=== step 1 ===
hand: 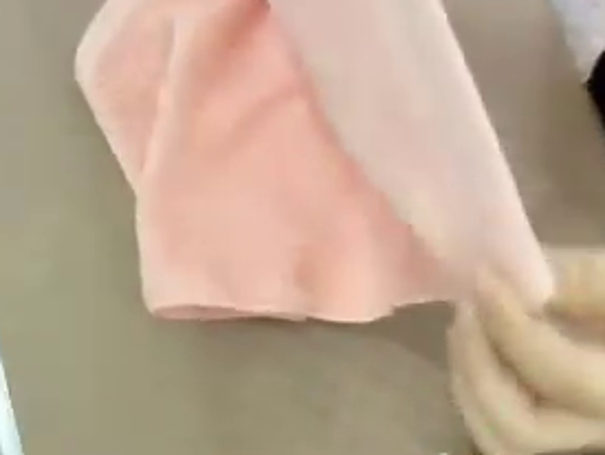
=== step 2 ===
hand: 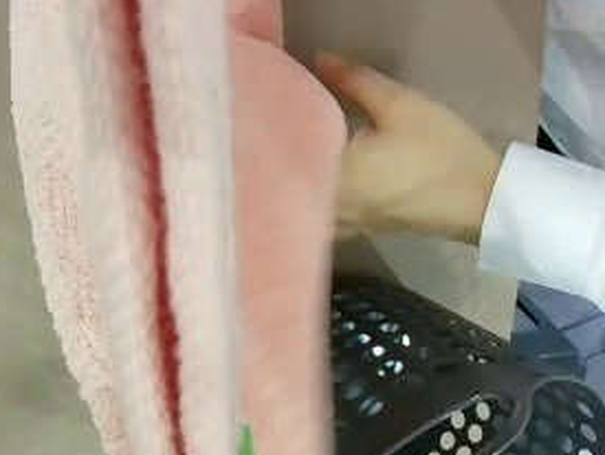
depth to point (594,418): 17.7 inches.
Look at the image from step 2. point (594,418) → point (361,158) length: 8.2 inches.
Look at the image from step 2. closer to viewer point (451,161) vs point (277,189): Point (277,189).
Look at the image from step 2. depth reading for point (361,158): 17.1 inches.
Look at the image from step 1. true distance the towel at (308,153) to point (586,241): 11.5 inches.
